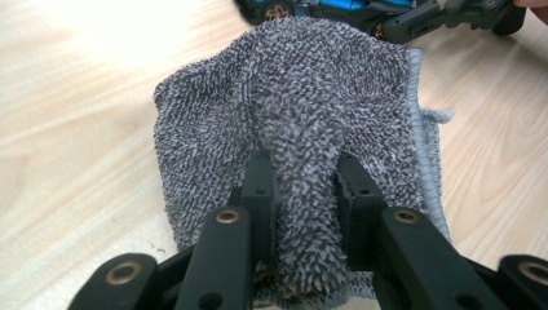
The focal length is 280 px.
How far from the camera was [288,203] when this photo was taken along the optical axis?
2.95 inches

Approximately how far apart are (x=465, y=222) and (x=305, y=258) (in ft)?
0.488

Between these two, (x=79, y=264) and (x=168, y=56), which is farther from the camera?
(x=168, y=56)

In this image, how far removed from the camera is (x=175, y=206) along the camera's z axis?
95 mm

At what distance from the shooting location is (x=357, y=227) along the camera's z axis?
68 mm

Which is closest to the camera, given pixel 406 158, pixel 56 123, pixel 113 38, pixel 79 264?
pixel 406 158

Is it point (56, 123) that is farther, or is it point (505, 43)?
point (505, 43)

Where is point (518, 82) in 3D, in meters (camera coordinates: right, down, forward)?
(0.217, -0.065, 0.247)

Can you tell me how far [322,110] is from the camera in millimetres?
84

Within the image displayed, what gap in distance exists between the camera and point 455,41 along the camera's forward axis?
0.257m

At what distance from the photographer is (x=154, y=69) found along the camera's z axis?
0.180 meters

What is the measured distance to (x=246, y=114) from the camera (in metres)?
0.092

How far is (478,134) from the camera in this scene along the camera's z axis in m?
0.206

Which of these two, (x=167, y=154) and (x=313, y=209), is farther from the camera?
(x=167, y=154)

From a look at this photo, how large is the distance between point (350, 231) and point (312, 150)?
0.024 metres

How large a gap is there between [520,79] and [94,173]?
0.338m

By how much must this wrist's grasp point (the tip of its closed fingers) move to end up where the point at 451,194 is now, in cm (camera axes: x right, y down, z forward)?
(10.3, 1.7, 6.4)

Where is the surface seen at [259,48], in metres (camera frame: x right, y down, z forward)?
(-0.005, -0.038, 0.099)

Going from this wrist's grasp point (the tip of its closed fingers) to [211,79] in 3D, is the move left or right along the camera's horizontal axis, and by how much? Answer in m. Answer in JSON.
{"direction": "left", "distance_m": 0.034}

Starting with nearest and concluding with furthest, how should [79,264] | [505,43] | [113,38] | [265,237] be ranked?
1. [265,237]
2. [79,264]
3. [113,38]
4. [505,43]

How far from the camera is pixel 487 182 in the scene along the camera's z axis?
0.187 metres

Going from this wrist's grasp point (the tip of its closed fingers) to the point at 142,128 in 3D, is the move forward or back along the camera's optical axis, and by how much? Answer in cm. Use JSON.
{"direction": "forward", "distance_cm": 4.6}

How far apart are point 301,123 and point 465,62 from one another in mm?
240

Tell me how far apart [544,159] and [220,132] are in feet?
0.806

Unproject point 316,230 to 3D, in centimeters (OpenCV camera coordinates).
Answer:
(1.1, 1.9, 7.1)

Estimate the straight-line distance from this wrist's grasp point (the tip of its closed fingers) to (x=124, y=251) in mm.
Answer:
89

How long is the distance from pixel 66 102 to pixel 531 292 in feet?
0.668
